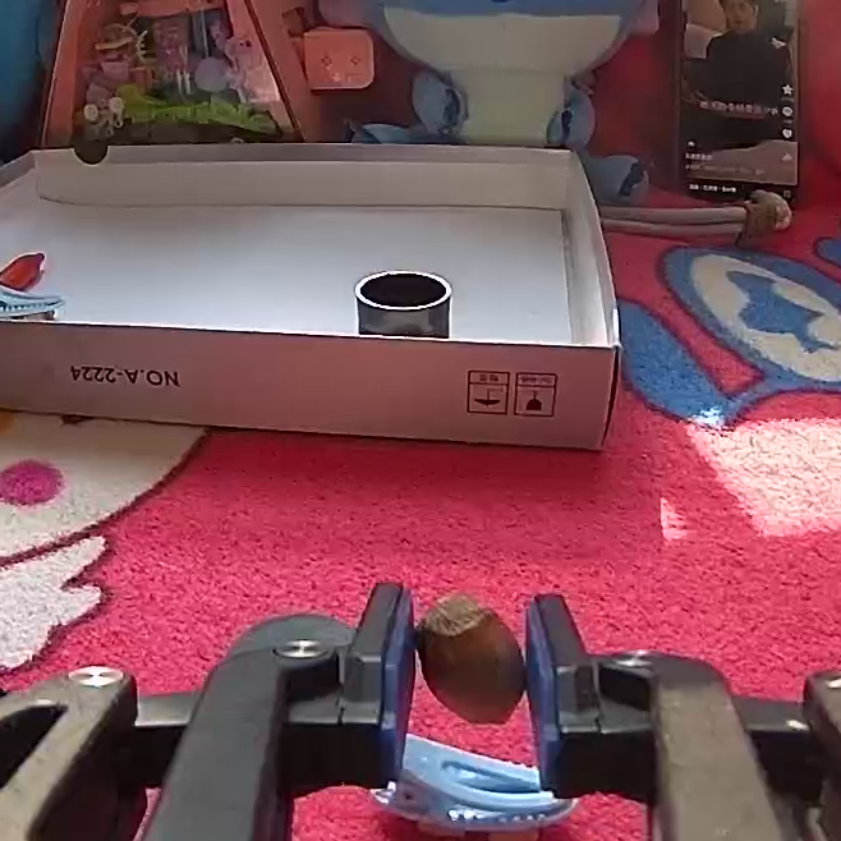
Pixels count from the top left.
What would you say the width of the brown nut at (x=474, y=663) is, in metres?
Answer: 0.017 m
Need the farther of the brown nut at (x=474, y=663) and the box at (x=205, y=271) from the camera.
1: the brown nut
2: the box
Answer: 2
